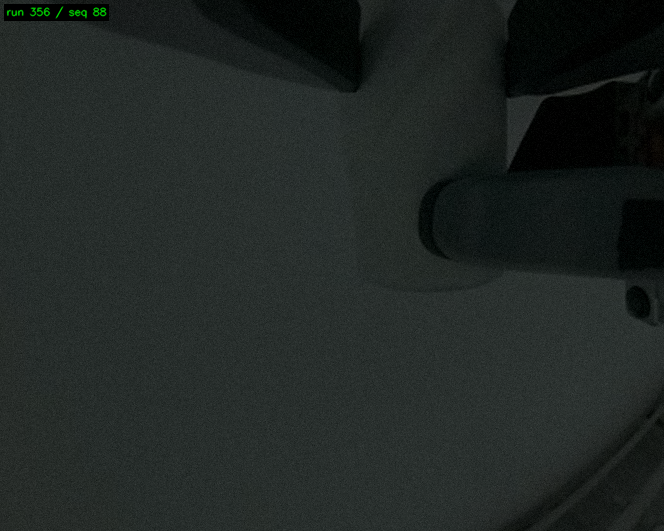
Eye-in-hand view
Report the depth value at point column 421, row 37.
From where the picture was taken, point column 421, row 37 is about 7.8 cm away.

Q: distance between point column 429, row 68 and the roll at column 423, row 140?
Going straight from point column 429, row 68 to the roll at column 423, row 140 covers 2.5 cm.

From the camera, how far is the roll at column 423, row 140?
The range from the camera to the roll at column 423, row 140 is 8.1 cm.

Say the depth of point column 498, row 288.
Point column 498, row 288 has a depth from the camera of 27.1 cm.

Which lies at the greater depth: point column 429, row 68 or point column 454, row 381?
Of point column 429, row 68 and point column 454, row 381, the camera is farther from point column 454, row 381.

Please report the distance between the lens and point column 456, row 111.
Measured from the camera, point column 456, row 111 is 7.6 cm away.

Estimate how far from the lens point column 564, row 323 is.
Point column 564, row 323 has a depth from the camera of 33.2 cm.

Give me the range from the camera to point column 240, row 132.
Seen from the camera, point column 240, row 132 lies at a depth of 17.6 cm.

